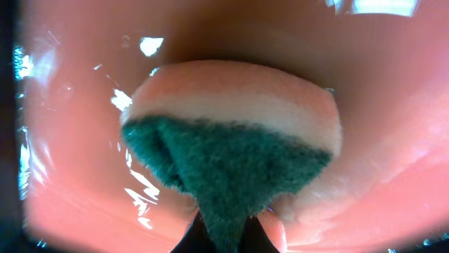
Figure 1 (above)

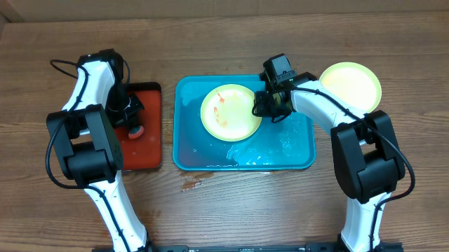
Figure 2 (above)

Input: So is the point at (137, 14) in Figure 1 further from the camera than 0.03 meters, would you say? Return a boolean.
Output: True
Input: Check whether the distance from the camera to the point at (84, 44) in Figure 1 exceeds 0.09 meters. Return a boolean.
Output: False
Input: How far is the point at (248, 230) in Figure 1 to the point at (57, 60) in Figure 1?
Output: The vector from the point at (248, 230) in Figure 1 to the point at (57, 60) in Figure 1 has a length of 0.080 meters.
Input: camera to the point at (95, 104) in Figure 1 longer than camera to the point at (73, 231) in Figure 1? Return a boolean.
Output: False
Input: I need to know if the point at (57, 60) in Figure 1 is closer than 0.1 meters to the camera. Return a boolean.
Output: True
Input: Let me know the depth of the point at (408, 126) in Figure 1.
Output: The point at (408, 126) in Figure 1 is at a depth of 0.073 meters.
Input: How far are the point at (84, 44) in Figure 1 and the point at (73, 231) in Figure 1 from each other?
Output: Measured in 3D, the distance from the point at (84, 44) in Figure 1 to the point at (73, 231) in Figure 1 is 0.129 meters.
